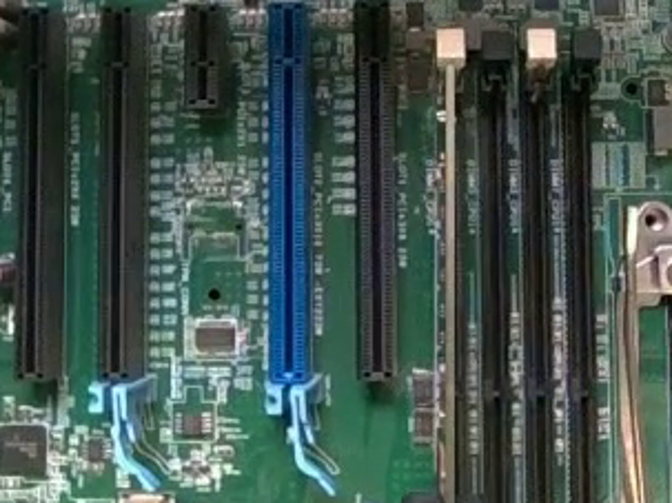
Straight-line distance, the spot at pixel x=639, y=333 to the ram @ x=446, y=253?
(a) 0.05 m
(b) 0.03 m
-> a
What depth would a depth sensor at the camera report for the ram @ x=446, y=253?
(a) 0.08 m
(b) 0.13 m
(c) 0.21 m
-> c
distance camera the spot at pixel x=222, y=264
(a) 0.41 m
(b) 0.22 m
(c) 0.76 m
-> b
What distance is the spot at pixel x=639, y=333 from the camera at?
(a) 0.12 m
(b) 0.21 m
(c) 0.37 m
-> b
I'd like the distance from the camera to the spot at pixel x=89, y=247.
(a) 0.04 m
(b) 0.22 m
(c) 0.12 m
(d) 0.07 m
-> b
